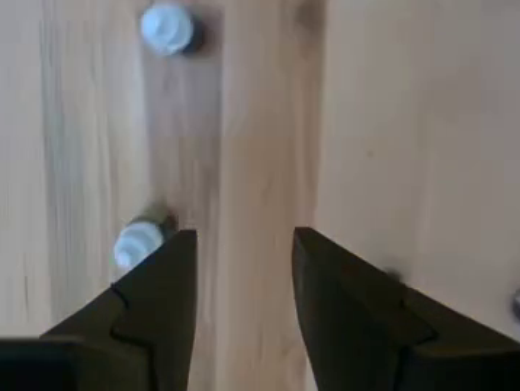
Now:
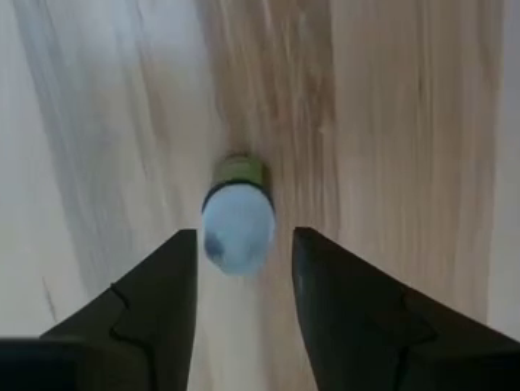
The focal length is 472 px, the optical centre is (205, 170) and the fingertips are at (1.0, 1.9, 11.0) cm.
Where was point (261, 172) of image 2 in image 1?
[169, 218]
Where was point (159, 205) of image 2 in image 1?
[106, 234]
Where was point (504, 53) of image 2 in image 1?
[321, 169]
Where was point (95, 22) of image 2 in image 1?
[87, 112]
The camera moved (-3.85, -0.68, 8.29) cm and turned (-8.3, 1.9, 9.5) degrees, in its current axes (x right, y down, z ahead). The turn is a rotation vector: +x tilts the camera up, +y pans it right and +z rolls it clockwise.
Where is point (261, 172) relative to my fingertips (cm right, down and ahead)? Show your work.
Match in image 1: (169, 218)
Lens distortion: small
With the camera's turn undone = (169, 218) rotated by (8.3, -1.9, -9.5) degrees = (156, 156)
Parallax in x = 156 − 261 = -105 px
Pixels from centre = 156 − 205 = -49 px
Depth = (focal length × move right − pixels from centre × move ahead) ÷ parallax = (472 × (-3.85) − (-49) × 8.29) ÷ (-105) = (-1817.2 − (-406.21)) ÷ (-105) = -1410.99 ÷ (-105) = 13.4 cm
Right of the camera = (x − centre x) × depth ÷ focal length = (261 − 205) × 13.4 ÷ 472 = 1.6 cm
Down from the camera = (y − centre y) × depth ÷ focal length = (172 − 170) × 13.4 ÷ 472 = 0.1 cm
From the fingertips = (right, down, depth) − fingertips = (1.6, 0.1, 13.4) − (1.0, 1.9, 11.0) = (0.6, -1.8, 2.4) cm
Between the fingers? no
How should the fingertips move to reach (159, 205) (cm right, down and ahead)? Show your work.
Match in image 1: (106, 234)
Lens distortion: small
With the camera's turn undone = (106, 234) rotated by (8.3, -1.9, -9.5) degrees = (97, 182)
Parallax in x = 97 − 159 = -62 px
Pixels from centre = 97 − 205 = -108 px
Depth = (focal length × move right − pixels from centre × move ahead) ÷ parallax = (472 × (-3.85) − (-108) × 8.29) ÷ (-62) = (-1817.2 − (-895.32)) ÷ (-62) = -921.88 ÷ (-62) = 14.9 cm
Right of the camera = (x − centre x) × depth ÷ focal length = (159 − 205) × 14.9 ÷ 472 = -1.5 cm
Down from the camera = (y − centre y) × depth ÷ focal length = (205 − 170) × 14.9 ÷ 472 = 1.1 cm
From the fingertips = (right, down, depth) − fingertips = (-1.5, 1.1, 14.9) − (1.0, 1.9, 11.0) = (-2.5, -0.8, 3.9) cm
Between the fingers? no
